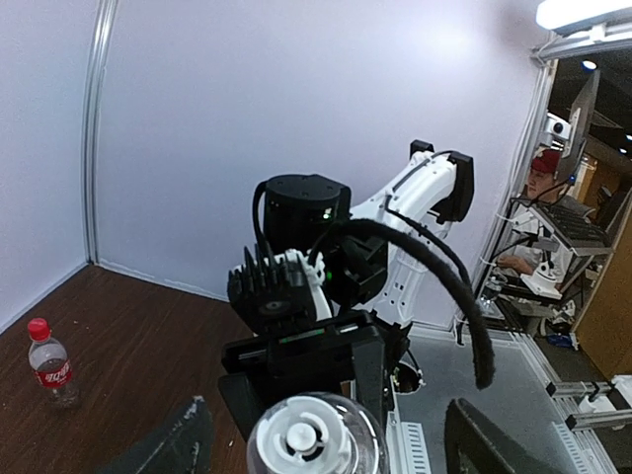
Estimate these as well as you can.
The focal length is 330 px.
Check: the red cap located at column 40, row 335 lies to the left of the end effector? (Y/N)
Y.
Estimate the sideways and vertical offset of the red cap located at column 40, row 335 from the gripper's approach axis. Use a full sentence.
Aligning the claw with the red cap located at column 40, row 335 in the gripper frame takes 37.4 cm left and 14.7 cm down.
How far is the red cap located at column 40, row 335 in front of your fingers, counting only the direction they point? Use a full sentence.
Depth-wise, along the approach, the red cap located at column 40, row 335 lies in front of the fingers by 17.2 cm.
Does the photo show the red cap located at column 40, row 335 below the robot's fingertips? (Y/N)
N.
